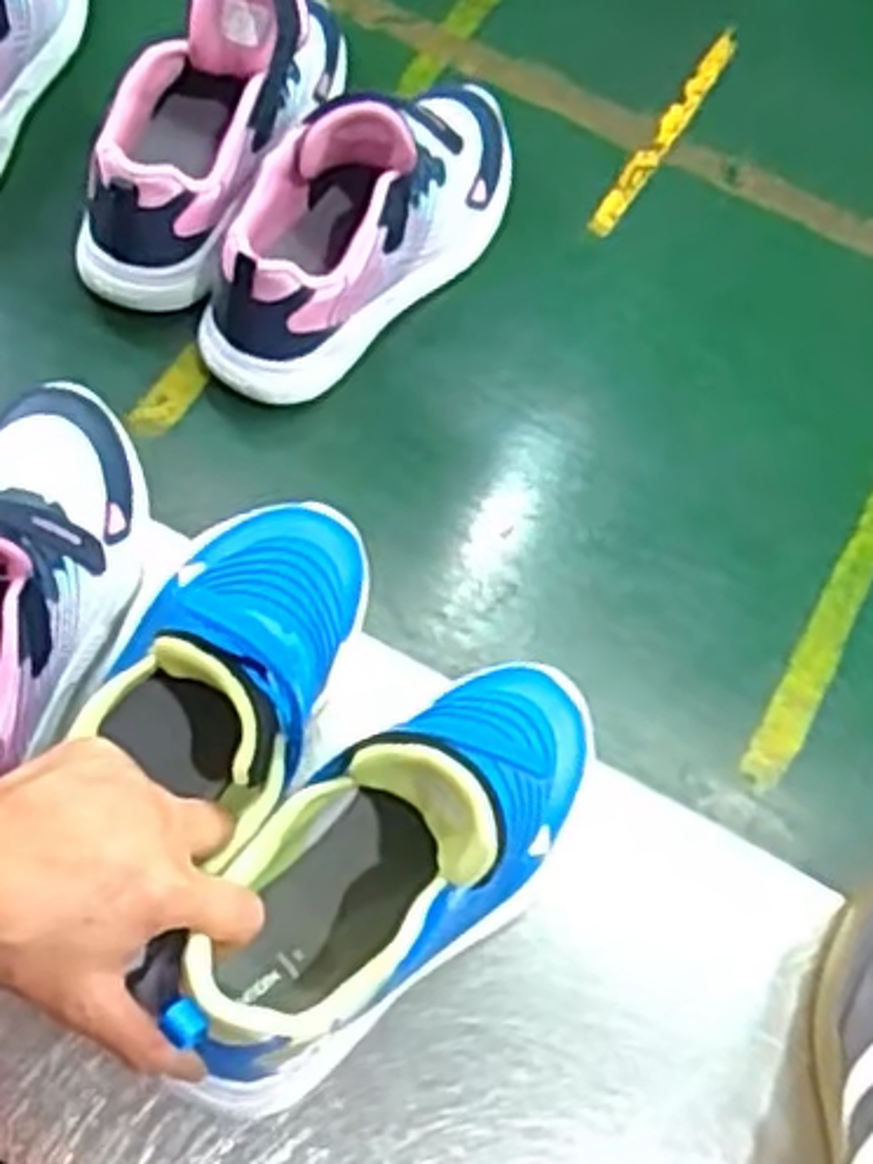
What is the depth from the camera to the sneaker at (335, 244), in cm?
69.6
